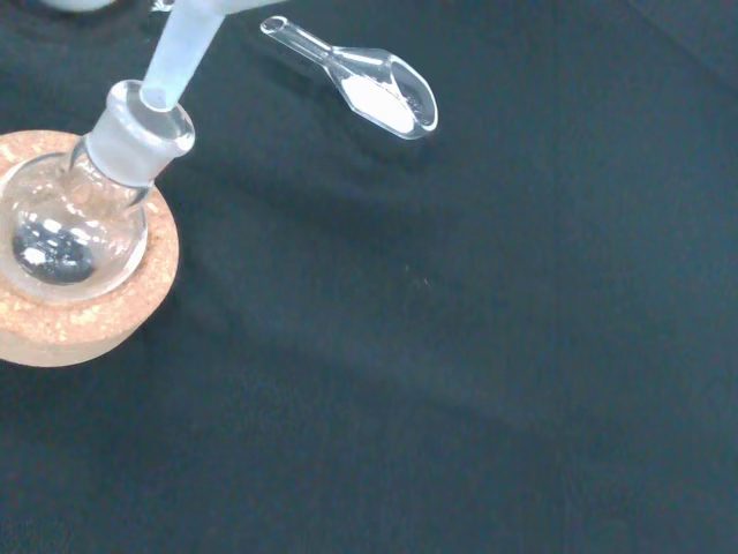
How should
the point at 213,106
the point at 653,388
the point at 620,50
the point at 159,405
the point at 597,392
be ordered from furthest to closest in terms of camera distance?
the point at 620,50 > the point at 653,388 > the point at 597,392 > the point at 213,106 > the point at 159,405

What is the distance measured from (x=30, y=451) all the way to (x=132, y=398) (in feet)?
0.124

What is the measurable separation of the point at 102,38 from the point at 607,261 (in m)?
0.327

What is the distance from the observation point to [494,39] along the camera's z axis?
1.577 feet

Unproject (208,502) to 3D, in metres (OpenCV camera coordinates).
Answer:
(-0.061, 0.084, 0.266)

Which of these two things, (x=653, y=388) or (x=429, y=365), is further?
(x=653, y=388)

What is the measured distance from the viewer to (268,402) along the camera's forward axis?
29.3cm

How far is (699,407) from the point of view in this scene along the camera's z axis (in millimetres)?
466

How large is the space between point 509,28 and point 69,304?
14.81 inches

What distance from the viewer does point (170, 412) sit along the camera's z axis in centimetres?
26.9

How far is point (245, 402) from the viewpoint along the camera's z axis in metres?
0.287

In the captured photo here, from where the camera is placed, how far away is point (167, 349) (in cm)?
27.7

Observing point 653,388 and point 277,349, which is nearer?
point 277,349

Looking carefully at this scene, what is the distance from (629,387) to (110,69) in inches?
13.22

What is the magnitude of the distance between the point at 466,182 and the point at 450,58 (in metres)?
0.089

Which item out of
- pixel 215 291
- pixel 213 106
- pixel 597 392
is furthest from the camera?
pixel 597 392

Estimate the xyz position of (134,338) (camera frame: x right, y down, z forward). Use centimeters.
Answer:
(-9.1, 2.3, 27.1)

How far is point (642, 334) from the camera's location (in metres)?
0.460

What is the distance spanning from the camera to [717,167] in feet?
1.982

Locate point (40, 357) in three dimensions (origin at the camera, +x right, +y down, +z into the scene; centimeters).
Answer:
(-11.0, 2.6, 23.6)

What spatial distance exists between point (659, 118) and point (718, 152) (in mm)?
82

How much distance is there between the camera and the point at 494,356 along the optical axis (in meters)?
0.377

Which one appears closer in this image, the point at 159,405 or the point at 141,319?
the point at 141,319
